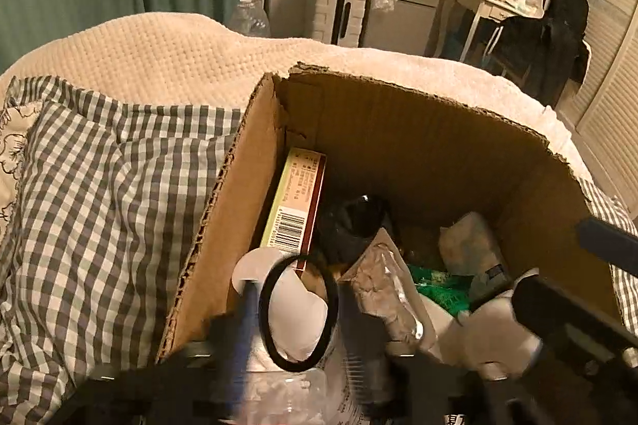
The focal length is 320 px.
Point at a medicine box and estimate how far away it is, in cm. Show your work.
Pixel: (295, 191)
Endpoints: (275, 195), (316, 206)
Size in pixels = sqrt((316 - 275)^2 + (206 - 195)^2) = 42 px
Physical size: about 2.9 cm
Distance from the camera = focal length * physical size / size in pixels = 320 * 2.9 / 42 = 22.1 cm
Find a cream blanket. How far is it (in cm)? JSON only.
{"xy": [184, 53], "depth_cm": 38.8}
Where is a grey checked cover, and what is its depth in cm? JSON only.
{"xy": [91, 187], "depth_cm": 26.7}
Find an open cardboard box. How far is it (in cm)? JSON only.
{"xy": [226, 218], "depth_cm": 14.1}
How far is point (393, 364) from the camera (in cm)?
7.1
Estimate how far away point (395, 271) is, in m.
0.18
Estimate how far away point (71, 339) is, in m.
0.17
